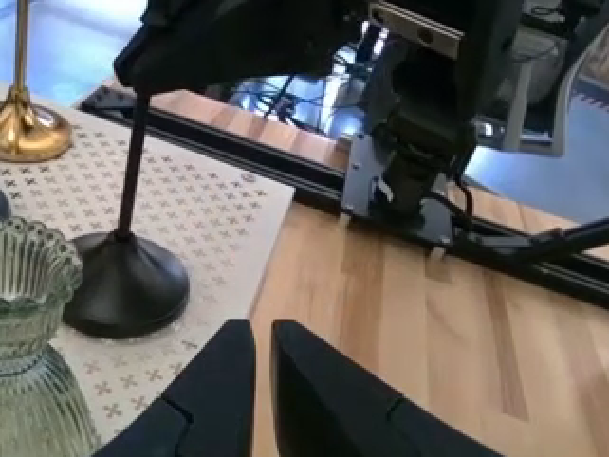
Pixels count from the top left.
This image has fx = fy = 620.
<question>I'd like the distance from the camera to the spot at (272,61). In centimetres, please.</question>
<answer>24.2 cm</answer>
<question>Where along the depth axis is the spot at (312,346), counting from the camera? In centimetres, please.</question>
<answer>9.3 cm</answer>
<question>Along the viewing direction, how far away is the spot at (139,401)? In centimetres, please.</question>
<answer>24.2 cm</answer>
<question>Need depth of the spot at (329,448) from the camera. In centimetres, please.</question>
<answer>7.1 cm</answer>
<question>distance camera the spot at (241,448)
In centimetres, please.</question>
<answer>6.6 cm</answer>
